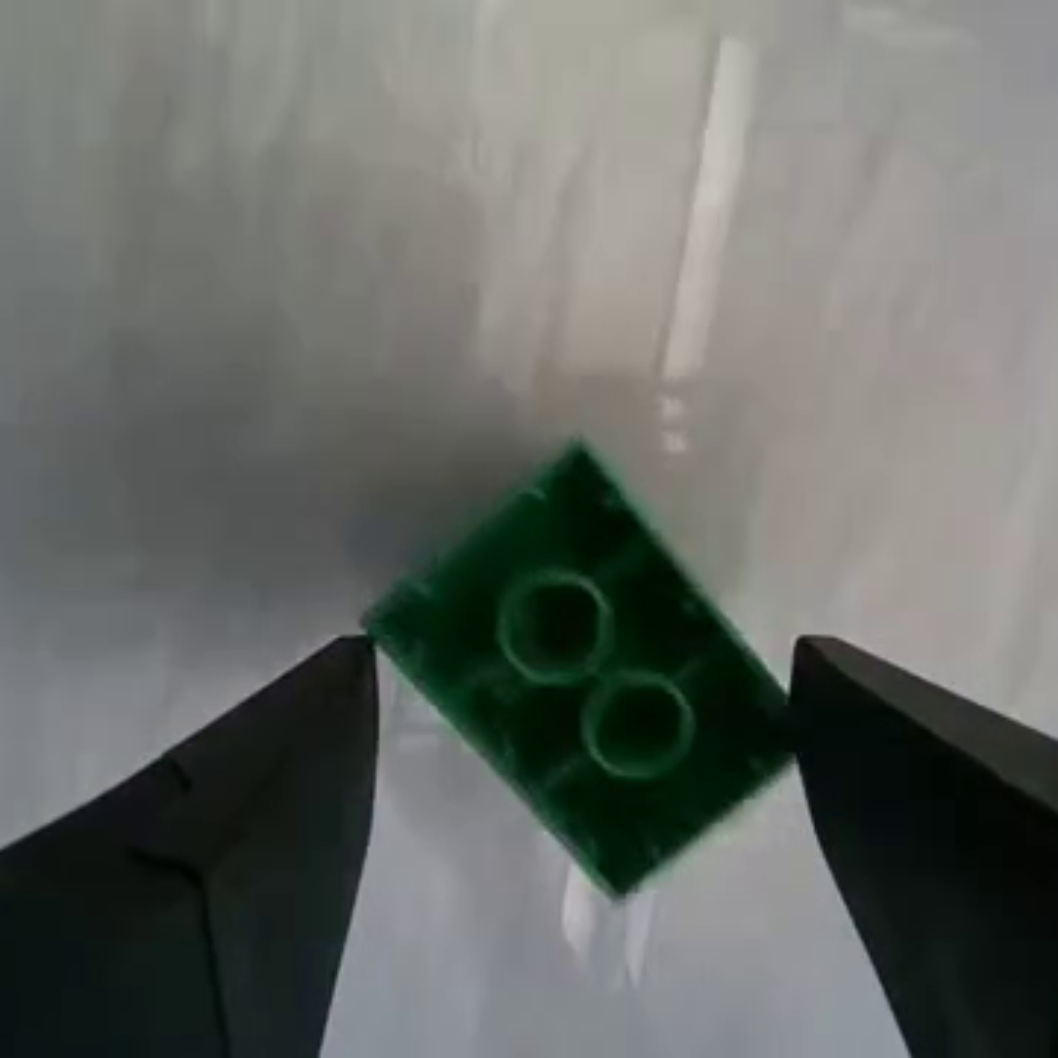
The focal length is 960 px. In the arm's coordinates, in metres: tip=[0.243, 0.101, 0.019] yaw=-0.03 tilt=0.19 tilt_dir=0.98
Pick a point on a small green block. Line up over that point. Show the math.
Small green block: pixel (580, 674)
Spot straight below the gripper: (574, 687)
Error right in the picture: about 0.000 m
Error up in the picture: about 0.003 m
Picture right, in the arm's axes = (cos(yaw), sin(yaw)) = (cos(-0.03), sin(-0.03)) = (1.000, -0.030)
Picture up, in the arm's axes = (-sin(yaw), cos(yaw)) = (0.030, 1.000)
Move = error right * picture right + error up * picture up = 0.000 * (1.000, -0.030) + 0.003 * (0.030, 1.000) = (0.000, 0.003) m
Target = tip + move = (0.243, 0.101) + (0.000, 0.003) = (0.243, 0.104) m
Length of the move = sqrt(0.000^2 + 0.003^2) = 0.003 m
Lined up to begin with (within 0.02 m)? 0.003 < 0.02, so yes
